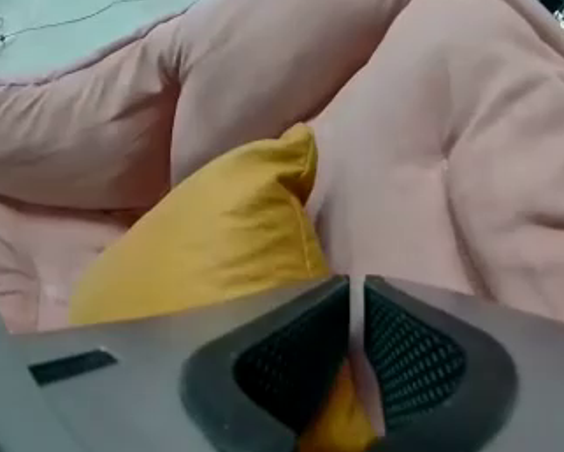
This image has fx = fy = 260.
If you measured straight from the point at (399, 247) to the point at (441, 104) with a ruler, what would you get? Reply in plain English.
The real-world distance between the point at (399, 247) and the point at (441, 104) is approximately 7.2cm.
What distance is the point at (480, 113) from the camera at? Reply in plain English.
The point at (480, 113) has a depth from the camera of 8.3cm.
Give me the range from the camera to the point at (494, 74). Reply in plain English.
The camera is separated from the point at (494, 74) by 7.8cm.
What depth would a depth sensor at the camera report for the point at (399, 247)? Reply in plain English.
The distance from the camera to the point at (399, 247) is 11.9cm.
Please verify whether the lens is less than 46cm from the point at (194, 32).
Yes
